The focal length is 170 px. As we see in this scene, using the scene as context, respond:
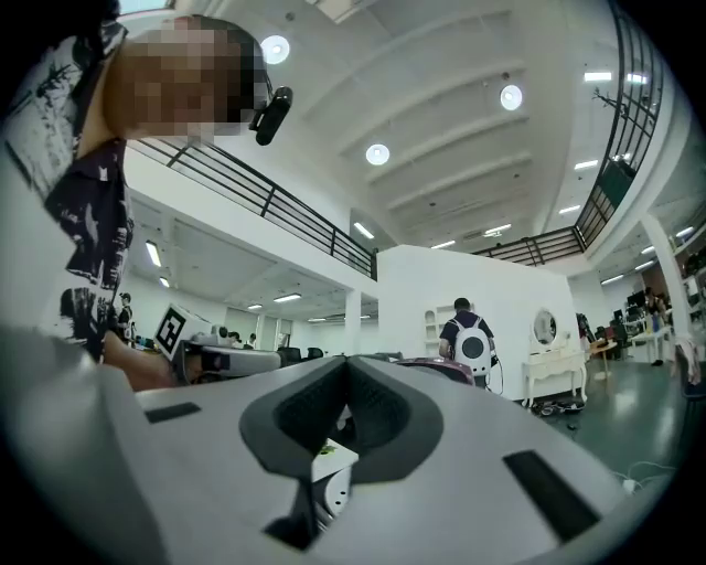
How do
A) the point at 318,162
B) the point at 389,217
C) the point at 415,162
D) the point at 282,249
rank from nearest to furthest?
1. the point at 282,249
2. the point at 318,162
3. the point at 415,162
4. the point at 389,217

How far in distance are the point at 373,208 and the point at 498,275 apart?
13.841 feet

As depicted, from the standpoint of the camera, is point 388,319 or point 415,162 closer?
point 388,319

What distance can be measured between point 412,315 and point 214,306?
7.350 meters

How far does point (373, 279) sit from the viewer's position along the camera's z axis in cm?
439.9

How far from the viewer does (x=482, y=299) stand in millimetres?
2574

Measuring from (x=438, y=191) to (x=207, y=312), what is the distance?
33.119 feet

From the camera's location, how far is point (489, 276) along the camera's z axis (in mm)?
2627

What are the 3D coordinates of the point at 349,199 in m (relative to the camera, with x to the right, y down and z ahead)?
(-0.091, -2.261, 4.532)

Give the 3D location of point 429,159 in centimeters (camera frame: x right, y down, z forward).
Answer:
(242.8, -371.1, 430.2)

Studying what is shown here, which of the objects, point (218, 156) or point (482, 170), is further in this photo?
point (482, 170)

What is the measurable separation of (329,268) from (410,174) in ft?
14.607

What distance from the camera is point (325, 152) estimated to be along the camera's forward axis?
397.4cm

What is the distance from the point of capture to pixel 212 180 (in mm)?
1750

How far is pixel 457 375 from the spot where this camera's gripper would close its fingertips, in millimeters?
334

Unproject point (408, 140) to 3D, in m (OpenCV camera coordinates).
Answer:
(1.622, -3.941, 3.854)

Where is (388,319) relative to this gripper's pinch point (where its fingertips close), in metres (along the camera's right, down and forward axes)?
(0.848, 0.912, 3.607)

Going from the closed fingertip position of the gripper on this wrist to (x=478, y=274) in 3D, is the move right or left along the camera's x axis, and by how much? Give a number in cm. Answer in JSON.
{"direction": "right", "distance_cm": 243.7}

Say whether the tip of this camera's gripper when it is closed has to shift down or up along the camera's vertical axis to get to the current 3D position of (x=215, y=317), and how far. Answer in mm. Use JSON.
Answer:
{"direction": "down", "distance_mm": 1592}

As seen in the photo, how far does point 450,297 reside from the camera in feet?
9.662

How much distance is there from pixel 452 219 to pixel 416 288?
16.148ft

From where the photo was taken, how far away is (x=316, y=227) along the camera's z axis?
135.68 inches

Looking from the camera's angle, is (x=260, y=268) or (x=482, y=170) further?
(x=482, y=170)

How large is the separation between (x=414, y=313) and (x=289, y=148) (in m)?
4.630

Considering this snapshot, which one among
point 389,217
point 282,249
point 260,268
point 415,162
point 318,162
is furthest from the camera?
point 389,217

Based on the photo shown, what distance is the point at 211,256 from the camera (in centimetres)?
274.4

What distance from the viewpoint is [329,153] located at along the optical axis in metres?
4.065
